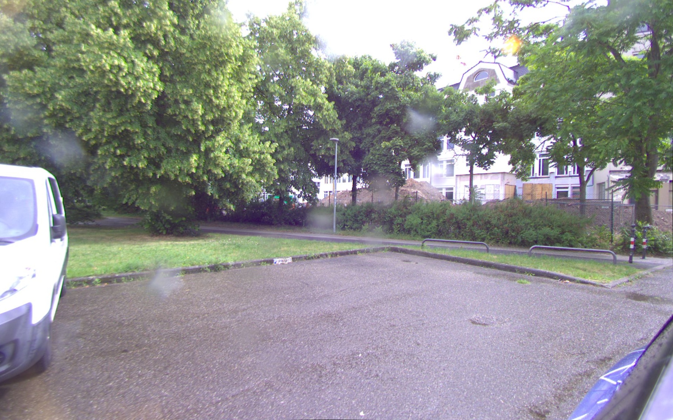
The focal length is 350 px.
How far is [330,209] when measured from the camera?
63.3ft

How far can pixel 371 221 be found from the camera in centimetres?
1792

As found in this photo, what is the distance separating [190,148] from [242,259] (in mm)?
5704

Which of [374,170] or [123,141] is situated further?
[374,170]

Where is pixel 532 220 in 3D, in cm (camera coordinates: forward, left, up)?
(1368, -789, -56)

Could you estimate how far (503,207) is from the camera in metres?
14.3

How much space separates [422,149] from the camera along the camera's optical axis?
16.7 m

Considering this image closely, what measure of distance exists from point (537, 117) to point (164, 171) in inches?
589

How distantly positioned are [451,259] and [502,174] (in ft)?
131

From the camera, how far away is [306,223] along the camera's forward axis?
21.0m

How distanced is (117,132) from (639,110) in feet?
52.3

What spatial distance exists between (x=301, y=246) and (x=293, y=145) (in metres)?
9.37

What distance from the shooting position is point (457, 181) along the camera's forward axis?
4928 cm

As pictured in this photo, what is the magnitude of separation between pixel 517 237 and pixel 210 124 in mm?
12284

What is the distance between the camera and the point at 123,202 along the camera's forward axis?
1188 centimetres

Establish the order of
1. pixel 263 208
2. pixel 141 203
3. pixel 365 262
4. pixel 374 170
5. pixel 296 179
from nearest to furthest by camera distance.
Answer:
pixel 365 262
pixel 141 203
pixel 374 170
pixel 296 179
pixel 263 208

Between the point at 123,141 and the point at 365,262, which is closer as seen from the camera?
the point at 365,262

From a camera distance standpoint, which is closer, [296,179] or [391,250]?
[391,250]

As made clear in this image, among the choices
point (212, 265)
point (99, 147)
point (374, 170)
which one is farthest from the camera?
point (374, 170)

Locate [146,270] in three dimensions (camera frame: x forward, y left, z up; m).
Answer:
(6.85, 3.65, -1.21)

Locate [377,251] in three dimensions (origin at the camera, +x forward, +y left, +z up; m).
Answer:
(10.59, -1.38, -1.35)

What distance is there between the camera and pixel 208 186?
12.4m

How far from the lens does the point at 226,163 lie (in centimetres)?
1212
